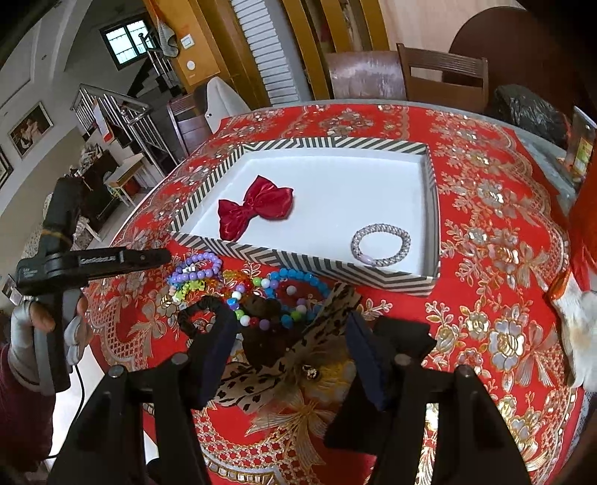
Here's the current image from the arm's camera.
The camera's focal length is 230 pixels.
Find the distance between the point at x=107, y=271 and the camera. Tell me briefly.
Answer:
Approximately 0.153 m.
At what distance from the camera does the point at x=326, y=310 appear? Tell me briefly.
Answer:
Close to 0.172 m.
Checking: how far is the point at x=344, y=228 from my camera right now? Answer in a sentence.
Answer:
It's about 0.250 m away.
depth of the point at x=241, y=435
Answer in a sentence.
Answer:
It's roughly 0.148 m from the lens.
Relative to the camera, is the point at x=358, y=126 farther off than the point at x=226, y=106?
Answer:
no
